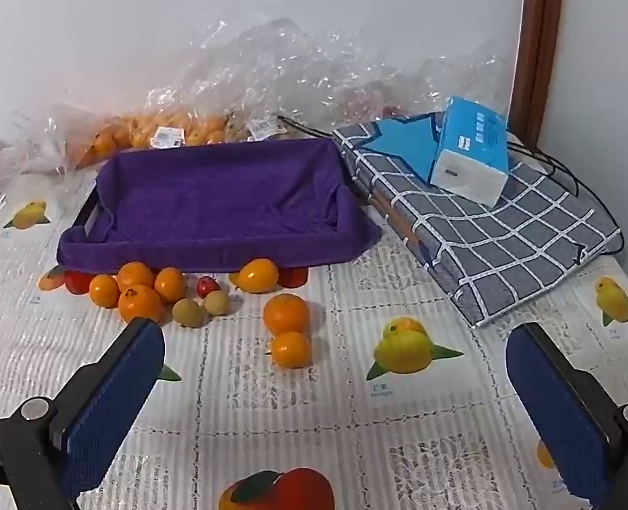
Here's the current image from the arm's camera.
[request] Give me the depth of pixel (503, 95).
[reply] around 68.8 cm
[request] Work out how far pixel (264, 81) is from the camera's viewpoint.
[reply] around 62.1 cm
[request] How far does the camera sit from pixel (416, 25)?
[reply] around 61.2 cm
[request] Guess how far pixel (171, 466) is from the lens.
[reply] around 28.0 cm
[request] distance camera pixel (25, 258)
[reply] around 45.1 cm
